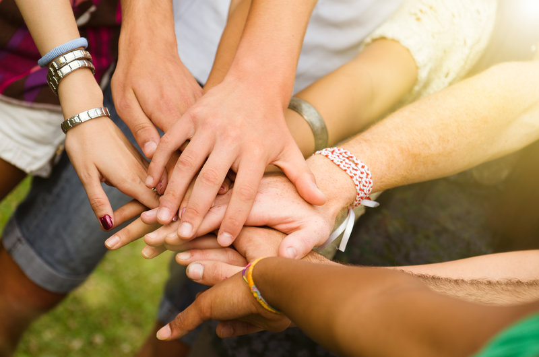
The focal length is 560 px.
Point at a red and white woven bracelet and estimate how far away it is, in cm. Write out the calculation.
Pixel: (353, 172)
Endpoints: (333, 147), (376, 205)
Apparent size = √((376 - 333)² + (205 - 147)²) = 72 px
Actual size ≈ 7.5 cm
Depth = focal length · actual size / apparent size = 560 · 7.5 / 72 = 58.3 cm
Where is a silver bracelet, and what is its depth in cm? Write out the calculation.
Pixel: (311, 121)
Endpoints: (294, 97), (327, 146)
Apparent size = √((327 - 294)² + (146 - 97)²) = 59 px
Actual size ≈ 6.4 cm
Depth = focal length · actual size / apparent size = 560 · 6.4 / 59 = 60.7 cm
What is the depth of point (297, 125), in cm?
60.5
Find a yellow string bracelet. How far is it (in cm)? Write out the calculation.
Pixel: (254, 287)
Endpoints: (246, 265), (271, 312)
Apparent size = √((271 - 246)² + (312 - 265)²) = 53 px
Actual size ≈ 4.2 cm
Depth = focal length · actual size / apparent size = 560 · 4.2 / 53 = 44.4 cm
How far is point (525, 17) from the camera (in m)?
0.659
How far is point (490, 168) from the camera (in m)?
0.707
